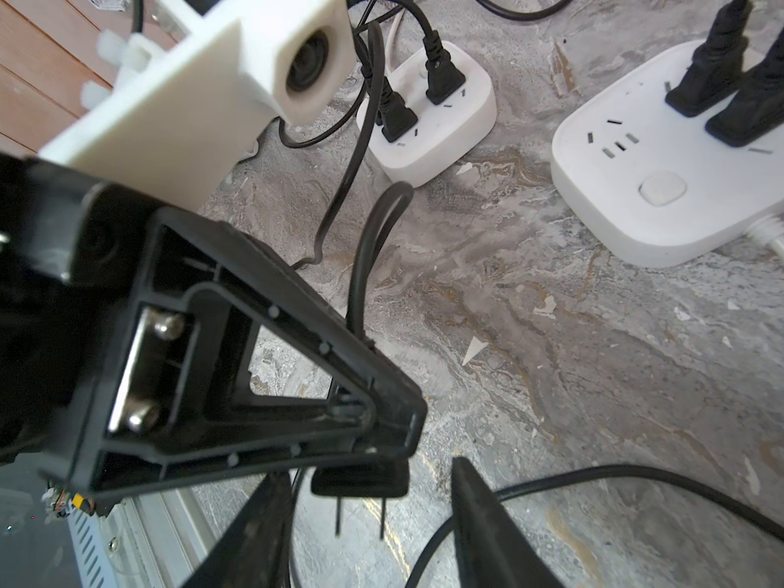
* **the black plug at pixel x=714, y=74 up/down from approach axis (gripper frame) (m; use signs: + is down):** -0.103
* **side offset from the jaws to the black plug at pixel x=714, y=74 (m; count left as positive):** -0.161
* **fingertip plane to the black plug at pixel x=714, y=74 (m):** 0.121
